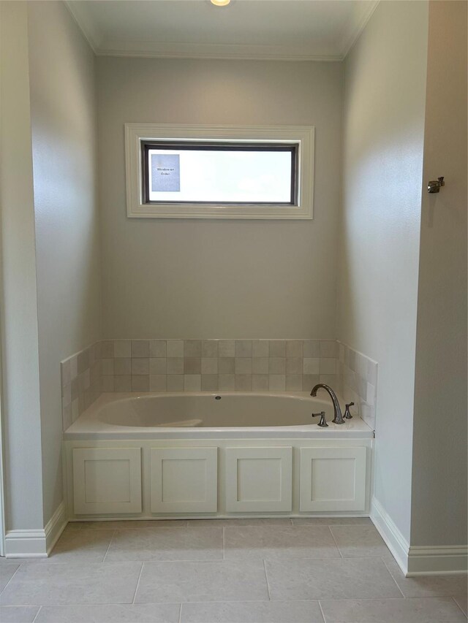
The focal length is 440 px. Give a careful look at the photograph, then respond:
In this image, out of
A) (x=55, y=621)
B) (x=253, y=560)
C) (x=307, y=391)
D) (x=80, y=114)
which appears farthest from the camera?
(x=307, y=391)

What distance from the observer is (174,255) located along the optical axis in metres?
3.14

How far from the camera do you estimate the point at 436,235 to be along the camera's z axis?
189cm

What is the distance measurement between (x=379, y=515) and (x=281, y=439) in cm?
64

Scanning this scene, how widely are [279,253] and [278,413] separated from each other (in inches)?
45.1

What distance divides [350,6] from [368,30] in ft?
0.54

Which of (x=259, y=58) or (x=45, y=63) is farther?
(x=259, y=58)

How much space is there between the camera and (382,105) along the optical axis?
233cm

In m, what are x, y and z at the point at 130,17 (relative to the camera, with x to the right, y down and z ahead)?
(-0.62, -1.76, 2.66)

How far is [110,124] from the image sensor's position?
3.03 m

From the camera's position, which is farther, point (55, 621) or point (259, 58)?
point (259, 58)

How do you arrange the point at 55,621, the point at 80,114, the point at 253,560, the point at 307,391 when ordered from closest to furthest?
1. the point at 55,621
2. the point at 253,560
3. the point at 80,114
4. the point at 307,391

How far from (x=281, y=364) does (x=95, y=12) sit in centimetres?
252

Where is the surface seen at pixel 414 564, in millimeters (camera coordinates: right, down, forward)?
(812, 1143, 1994)

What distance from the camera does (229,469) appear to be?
8.04ft

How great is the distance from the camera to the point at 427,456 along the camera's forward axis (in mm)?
1965

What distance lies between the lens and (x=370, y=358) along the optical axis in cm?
251

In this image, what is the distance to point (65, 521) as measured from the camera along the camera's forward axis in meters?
2.42

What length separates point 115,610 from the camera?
1.79 m

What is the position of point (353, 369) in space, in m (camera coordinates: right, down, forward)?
(0.76, 0.37, 2.80)

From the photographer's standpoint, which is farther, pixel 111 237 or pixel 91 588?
pixel 111 237

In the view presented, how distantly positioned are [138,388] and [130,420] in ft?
0.87

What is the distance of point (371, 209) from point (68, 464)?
220 cm
